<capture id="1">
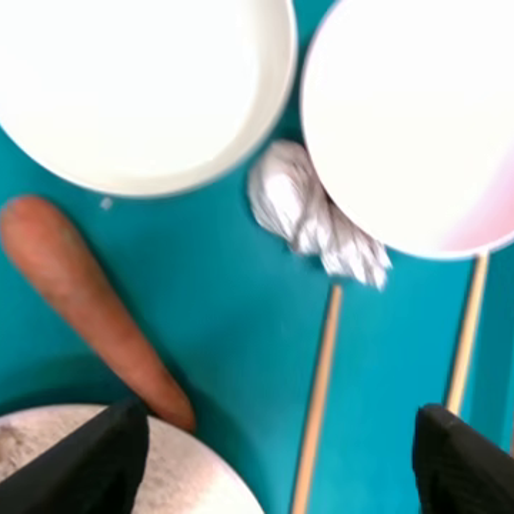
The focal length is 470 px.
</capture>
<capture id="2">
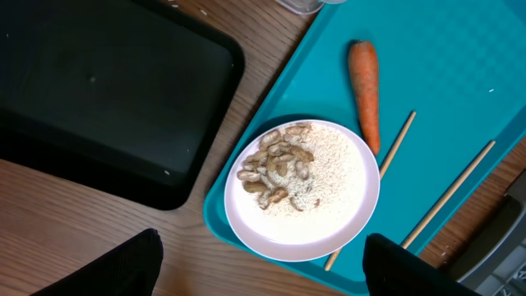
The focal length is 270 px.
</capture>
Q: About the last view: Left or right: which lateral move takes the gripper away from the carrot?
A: Left
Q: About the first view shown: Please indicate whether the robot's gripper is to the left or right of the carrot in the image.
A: Right
